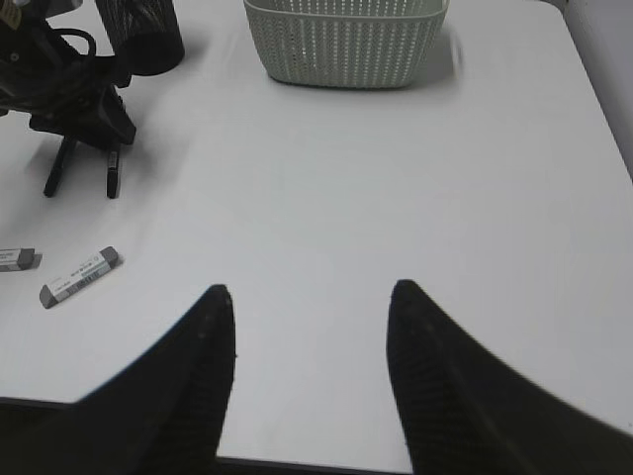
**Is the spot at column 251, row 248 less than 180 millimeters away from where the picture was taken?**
Nope.

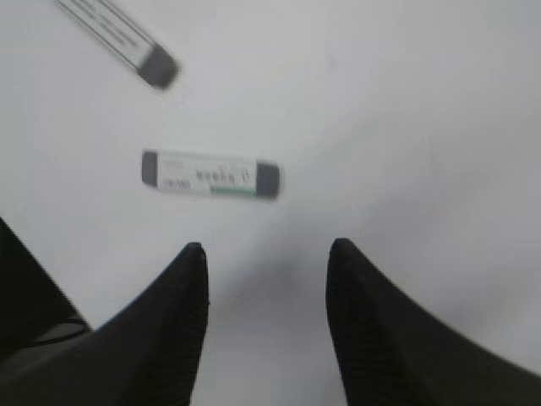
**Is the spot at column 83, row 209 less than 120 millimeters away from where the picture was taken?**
Nope.

